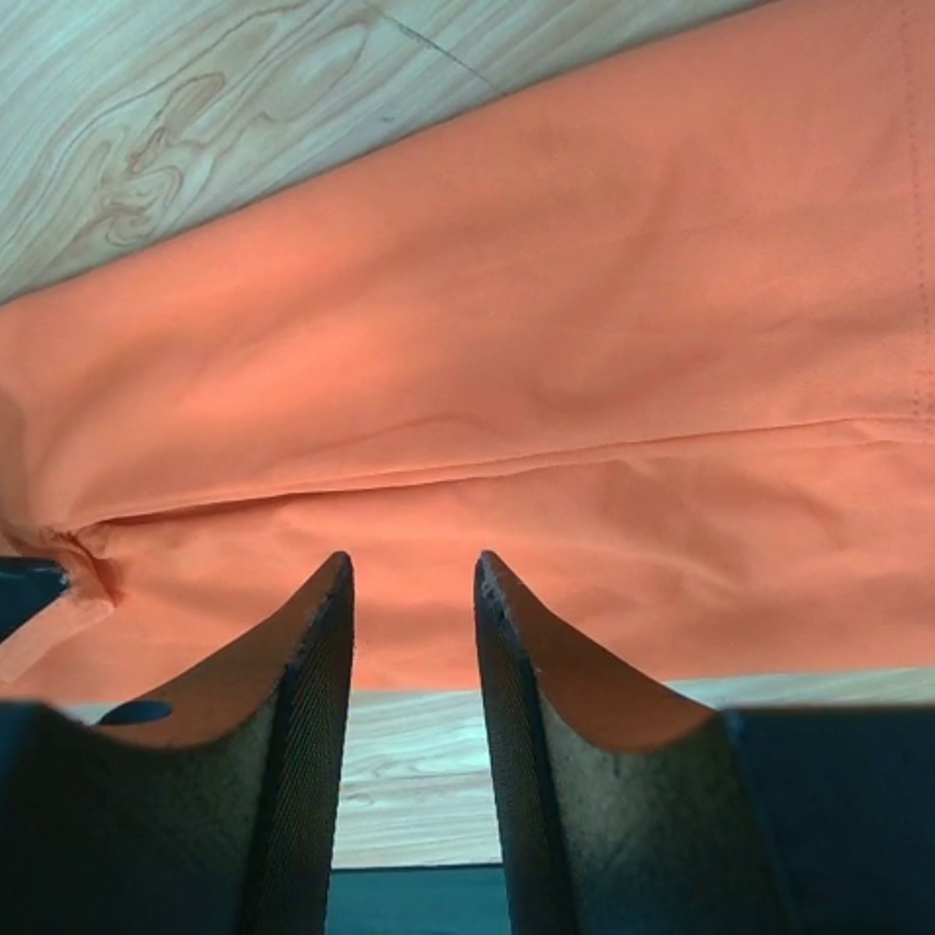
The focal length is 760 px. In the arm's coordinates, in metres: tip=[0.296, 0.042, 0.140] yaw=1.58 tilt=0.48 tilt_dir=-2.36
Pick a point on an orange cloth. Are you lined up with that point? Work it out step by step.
Orange cloth: at (665, 330)
Where the gripper would land: (546, 350)
Error right in the image ≈ 0.036 m
Error up in the image ≈ 0.012 m
Image right, in the arm's axes = (cos(yaw), sin(yaw)) = (cos(1.58), sin(1.58)) = (-0.009, 1.000)
Image up, in the arm's axes = (-sin(yaw), cos(yaw)) = (-1.000, -0.009)
Move = error right × image right + error up × image up = 0.036 × (-0.009, 1.000) + 0.012 × (-1.000, -0.009) = (-0.012, 0.036) m
New position = tip + move = (0.296, 0.042) + (-0.012, 0.036) = (0.284, 0.078) m
Length of the move = √((-0.012)² + 0.036²) = 0.038 m
Lined up (within 0.02 m)? 0.038 ≥ 0.02, so no
